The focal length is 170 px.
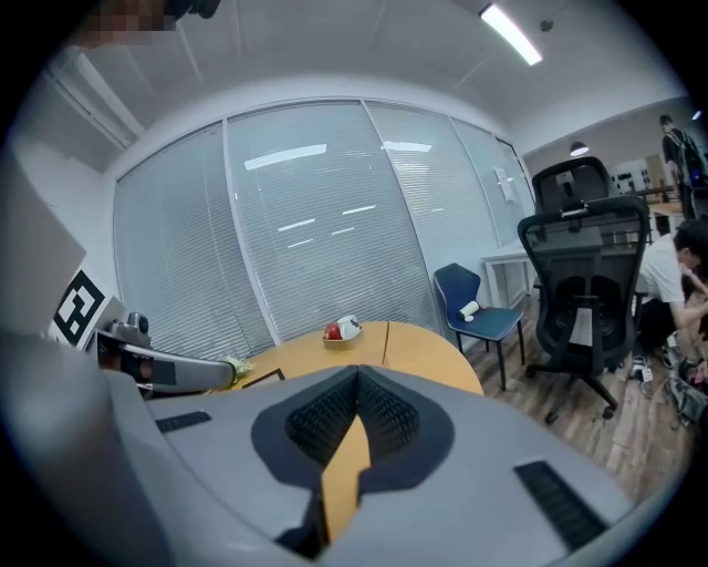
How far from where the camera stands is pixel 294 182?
2.985ft

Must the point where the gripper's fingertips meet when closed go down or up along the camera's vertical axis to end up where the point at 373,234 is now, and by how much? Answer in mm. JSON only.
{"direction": "up", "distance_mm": 375}

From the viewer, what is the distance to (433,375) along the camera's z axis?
1.080 ft

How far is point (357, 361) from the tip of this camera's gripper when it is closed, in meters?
0.433

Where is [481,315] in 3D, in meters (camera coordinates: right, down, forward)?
(0.898, 0.223, 1.030)

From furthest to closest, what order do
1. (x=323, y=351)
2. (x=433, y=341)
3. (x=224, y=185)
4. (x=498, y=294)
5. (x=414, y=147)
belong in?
(x=498, y=294) → (x=414, y=147) → (x=224, y=185) → (x=323, y=351) → (x=433, y=341)

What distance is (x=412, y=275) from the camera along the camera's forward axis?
3.734ft

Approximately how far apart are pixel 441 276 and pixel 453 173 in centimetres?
103.2

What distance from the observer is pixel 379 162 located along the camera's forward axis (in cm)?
106.5

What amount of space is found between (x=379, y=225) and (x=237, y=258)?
902 mm

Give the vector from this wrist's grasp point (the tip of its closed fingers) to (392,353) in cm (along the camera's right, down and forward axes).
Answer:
(11.5, 15.9, 37.4)

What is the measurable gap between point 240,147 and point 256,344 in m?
1.279

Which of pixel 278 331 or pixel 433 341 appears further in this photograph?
pixel 278 331

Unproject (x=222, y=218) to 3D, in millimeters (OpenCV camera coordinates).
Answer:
(-794, -387, 801)

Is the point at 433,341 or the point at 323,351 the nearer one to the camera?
the point at 433,341

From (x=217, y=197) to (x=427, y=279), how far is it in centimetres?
151.4

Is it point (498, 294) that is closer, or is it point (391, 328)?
point (391, 328)

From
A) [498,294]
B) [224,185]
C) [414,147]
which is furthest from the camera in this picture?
[498,294]

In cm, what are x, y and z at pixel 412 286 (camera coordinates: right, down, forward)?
(38.7, 1.6, 113.8)

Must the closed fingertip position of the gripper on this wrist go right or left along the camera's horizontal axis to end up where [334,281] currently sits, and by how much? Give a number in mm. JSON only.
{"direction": "left", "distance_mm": 125}

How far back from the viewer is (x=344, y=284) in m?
1.006

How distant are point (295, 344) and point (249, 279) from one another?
45.3cm

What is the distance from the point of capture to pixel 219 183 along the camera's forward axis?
2.554 feet

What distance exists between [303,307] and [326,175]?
846 mm

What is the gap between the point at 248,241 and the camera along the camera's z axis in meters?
0.849

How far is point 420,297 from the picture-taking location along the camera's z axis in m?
1.161

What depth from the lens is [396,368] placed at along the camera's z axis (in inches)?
15.95
